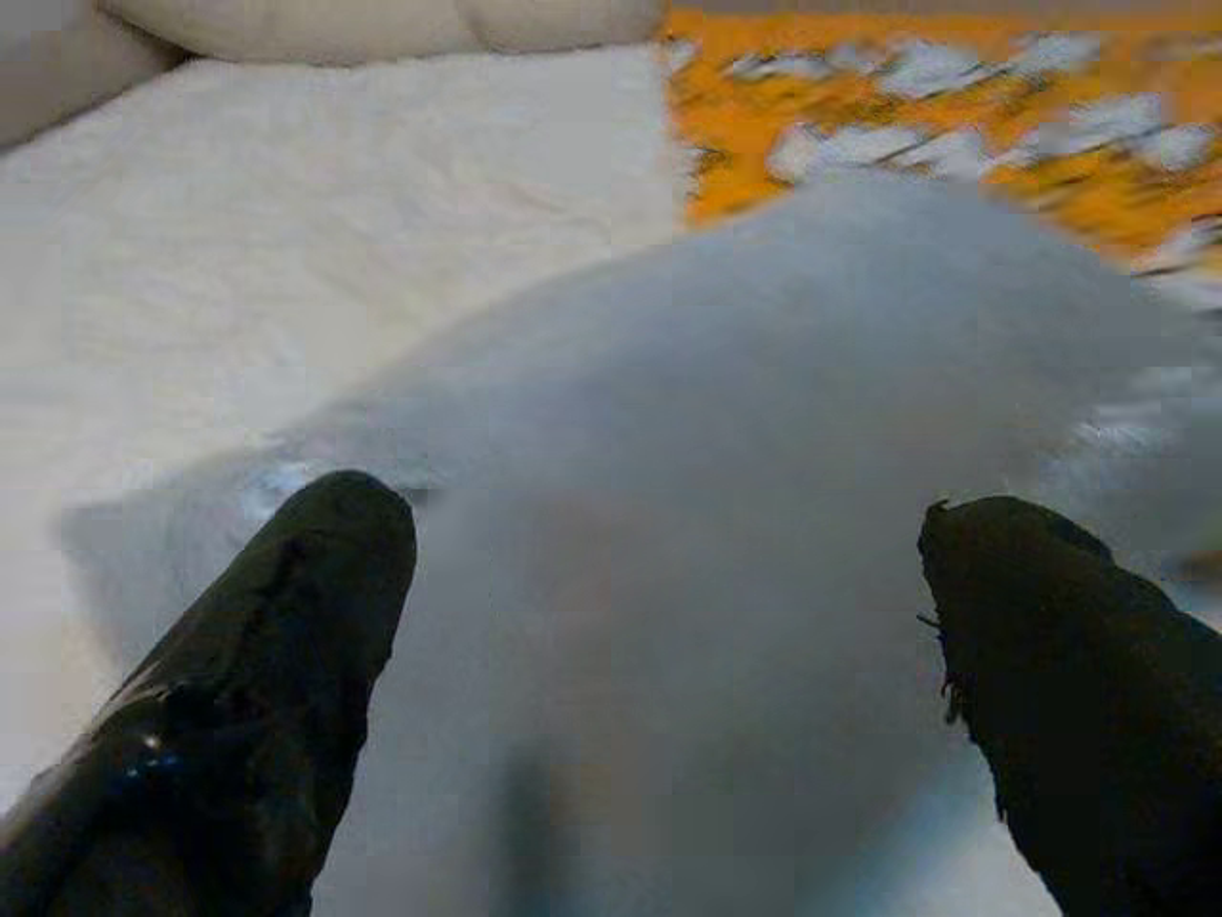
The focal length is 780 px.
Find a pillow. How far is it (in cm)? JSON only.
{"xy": [312, 33], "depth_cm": 98.8}
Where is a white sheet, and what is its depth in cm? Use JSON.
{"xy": [239, 237], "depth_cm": 62.9}
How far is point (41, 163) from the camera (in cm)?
78.2
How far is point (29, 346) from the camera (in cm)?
51.5
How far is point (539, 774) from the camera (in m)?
0.142
